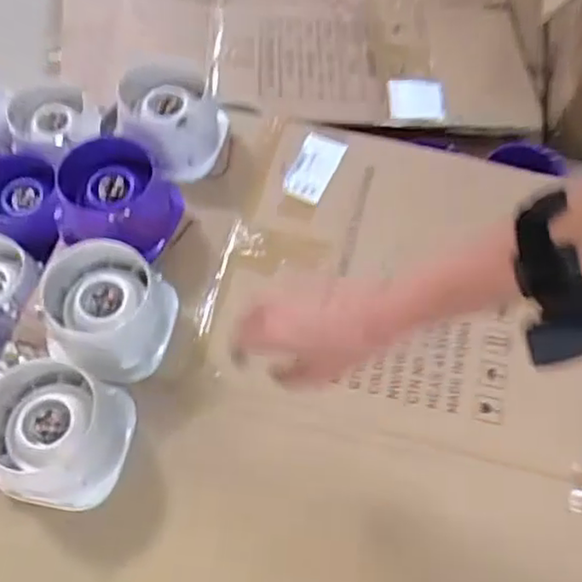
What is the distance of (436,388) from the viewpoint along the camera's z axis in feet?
2.377

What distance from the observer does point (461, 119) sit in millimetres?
1423

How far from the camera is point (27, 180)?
90.0 cm

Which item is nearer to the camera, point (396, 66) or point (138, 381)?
point (138, 381)

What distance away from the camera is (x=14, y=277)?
2.770ft

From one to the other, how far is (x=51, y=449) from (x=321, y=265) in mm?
377

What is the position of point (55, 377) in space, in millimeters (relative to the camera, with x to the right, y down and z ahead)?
(-248, 92, 678)

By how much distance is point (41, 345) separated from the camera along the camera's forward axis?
75.0 cm

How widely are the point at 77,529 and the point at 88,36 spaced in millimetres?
1020

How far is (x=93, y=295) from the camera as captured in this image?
27.79 inches

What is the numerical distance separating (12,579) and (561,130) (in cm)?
104.1

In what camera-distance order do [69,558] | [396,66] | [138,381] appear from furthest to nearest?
[396,66] → [138,381] → [69,558]

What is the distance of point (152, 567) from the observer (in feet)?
2.189

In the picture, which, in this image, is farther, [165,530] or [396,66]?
[396,66]

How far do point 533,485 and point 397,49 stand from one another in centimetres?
77.9

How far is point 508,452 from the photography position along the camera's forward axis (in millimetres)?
689

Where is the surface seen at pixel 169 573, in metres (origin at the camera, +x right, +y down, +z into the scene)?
(-0.126, 0.293, 0.669)

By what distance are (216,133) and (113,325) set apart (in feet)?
1.028

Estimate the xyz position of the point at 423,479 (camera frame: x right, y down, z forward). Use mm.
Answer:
(141, 201, 687)

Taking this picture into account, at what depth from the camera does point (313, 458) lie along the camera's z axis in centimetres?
68.7

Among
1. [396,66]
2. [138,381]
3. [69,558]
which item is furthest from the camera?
[396,66]

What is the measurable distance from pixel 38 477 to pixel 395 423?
0.366m

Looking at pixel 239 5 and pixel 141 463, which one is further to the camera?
pixel 239 5
